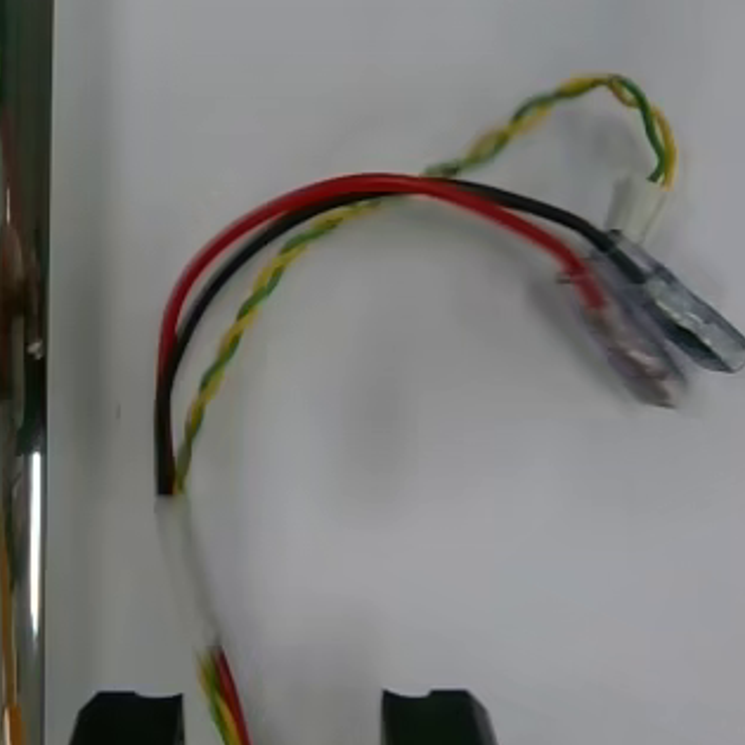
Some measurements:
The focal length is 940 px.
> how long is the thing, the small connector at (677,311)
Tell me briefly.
The length of the small connector at (677,311) is about 2.0 cm.
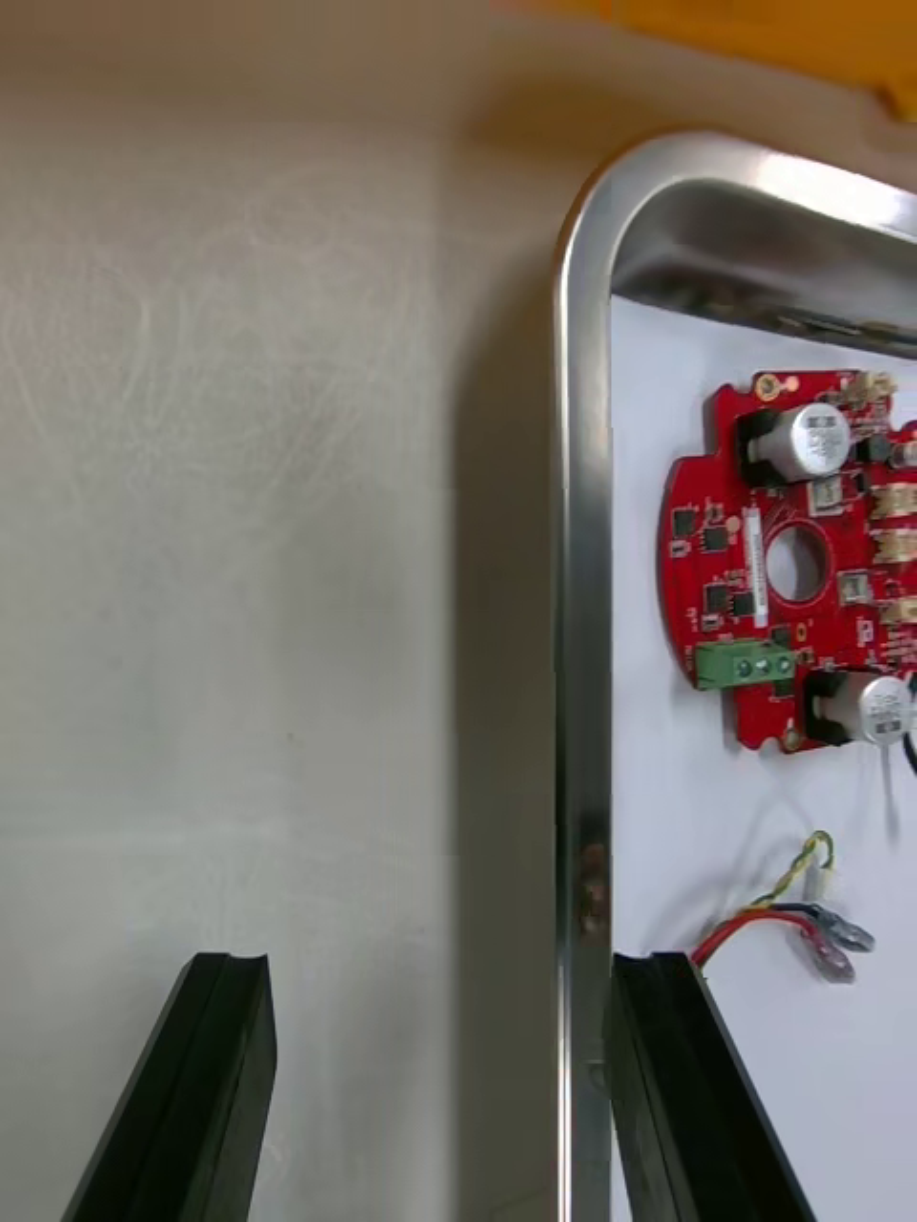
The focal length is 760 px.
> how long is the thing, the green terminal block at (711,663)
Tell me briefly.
The length of the green terminal block at (711,663) is about 2.3 cm.
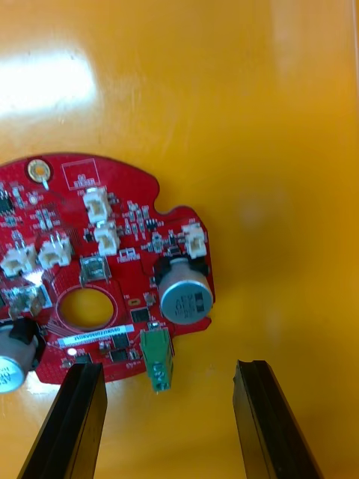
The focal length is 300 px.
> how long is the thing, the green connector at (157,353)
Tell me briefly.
The length of the green connector at (157,353) is about 2.1 cm.
